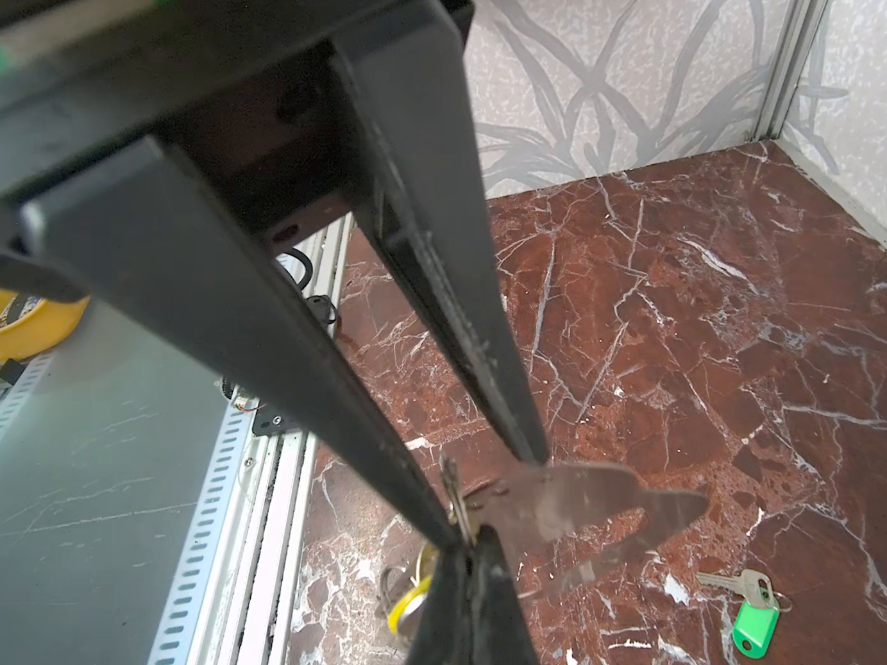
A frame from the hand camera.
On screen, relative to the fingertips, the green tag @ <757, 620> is lower.
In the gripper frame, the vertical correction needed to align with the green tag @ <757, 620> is 26.9 cm down.
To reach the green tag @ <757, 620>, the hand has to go right.
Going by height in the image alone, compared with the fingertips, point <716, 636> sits lower.
